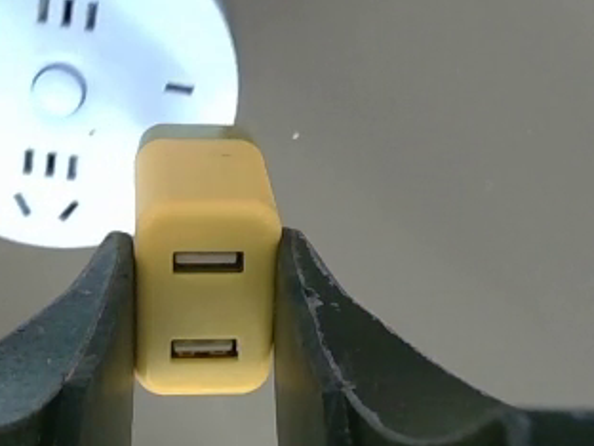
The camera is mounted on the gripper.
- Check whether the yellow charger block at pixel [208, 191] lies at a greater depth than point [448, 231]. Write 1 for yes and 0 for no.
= 0
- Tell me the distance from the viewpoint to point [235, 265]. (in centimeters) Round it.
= 13
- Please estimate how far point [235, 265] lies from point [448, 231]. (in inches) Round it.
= 6
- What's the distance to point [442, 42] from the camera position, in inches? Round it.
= 9
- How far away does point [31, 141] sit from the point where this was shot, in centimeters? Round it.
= 20
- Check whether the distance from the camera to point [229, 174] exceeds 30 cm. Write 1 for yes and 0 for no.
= 0
